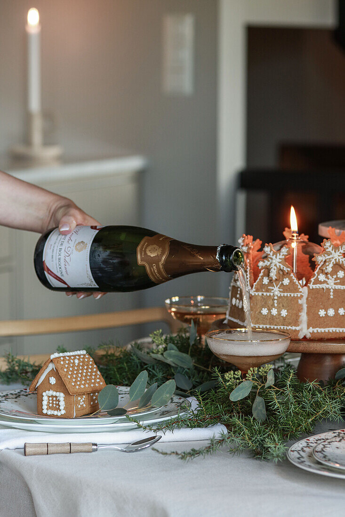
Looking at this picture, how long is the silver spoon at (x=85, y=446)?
Best guess, 0.17 m.
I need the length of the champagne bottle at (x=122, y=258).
Roughly 0.32 m.
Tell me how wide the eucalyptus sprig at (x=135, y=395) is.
Around 0.04 m across.
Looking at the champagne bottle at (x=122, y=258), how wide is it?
Close to 0.10 m.
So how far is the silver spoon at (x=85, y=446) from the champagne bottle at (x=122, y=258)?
Straight line: 0.42 m.
